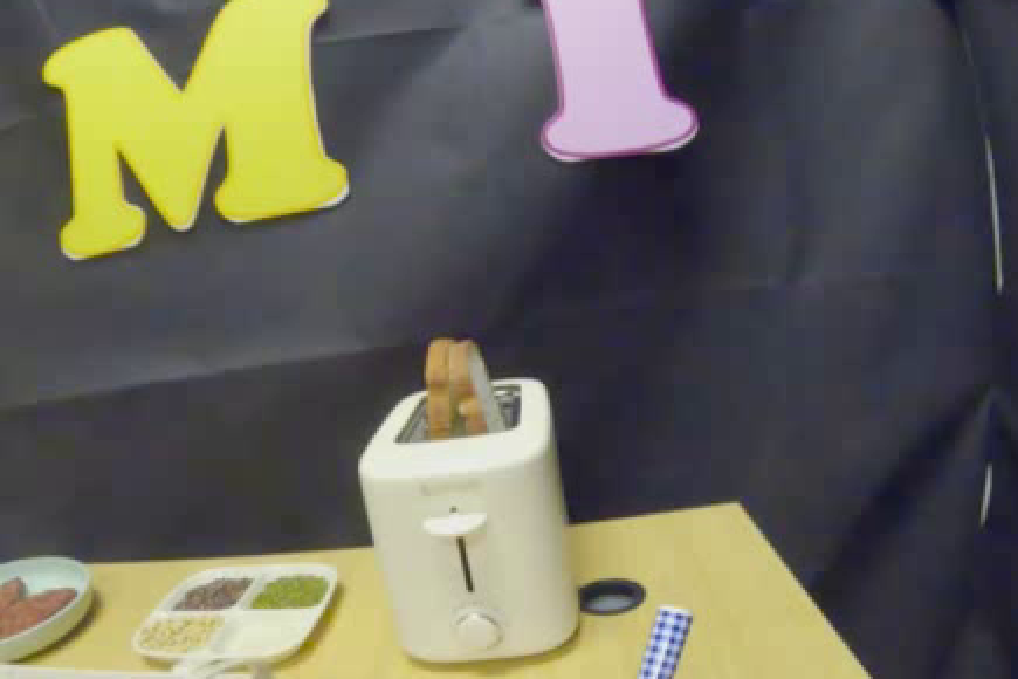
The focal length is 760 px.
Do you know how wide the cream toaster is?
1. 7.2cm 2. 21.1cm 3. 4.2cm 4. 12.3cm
4
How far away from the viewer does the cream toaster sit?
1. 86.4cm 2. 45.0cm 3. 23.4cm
2
